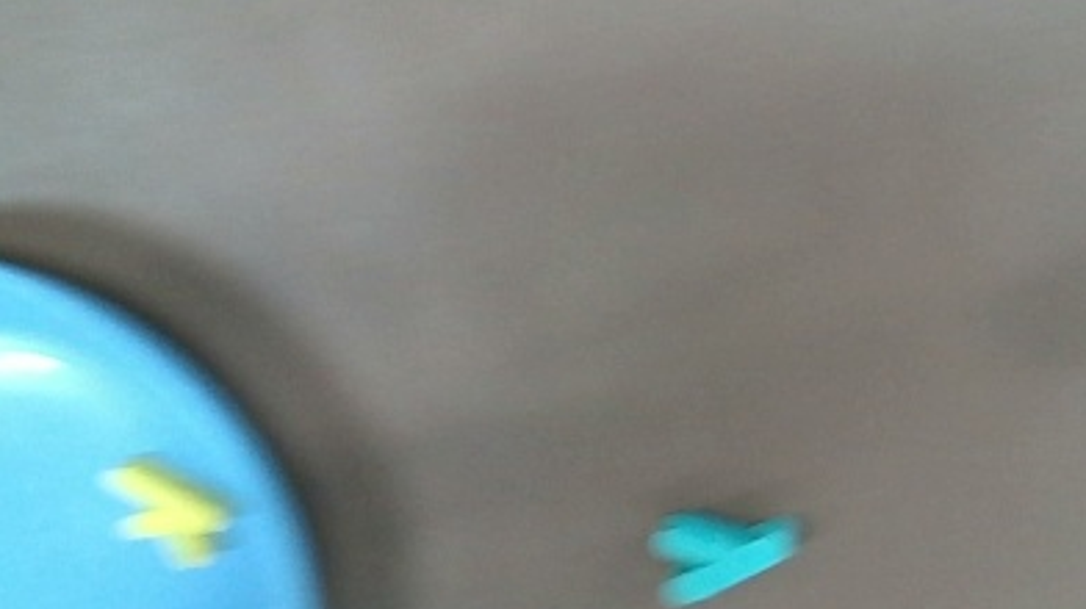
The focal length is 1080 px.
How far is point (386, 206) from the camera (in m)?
0.269
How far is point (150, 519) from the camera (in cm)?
30.5
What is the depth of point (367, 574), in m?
0.310
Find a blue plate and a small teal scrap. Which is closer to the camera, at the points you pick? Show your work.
Blue plate: at (20, 549), depth ≈ 32.7 cm
Small teal scrap: at (716, 555), depth ≈ 27.9 cm
Depths: 27.9 < 32.7
Answer: small teal scrap
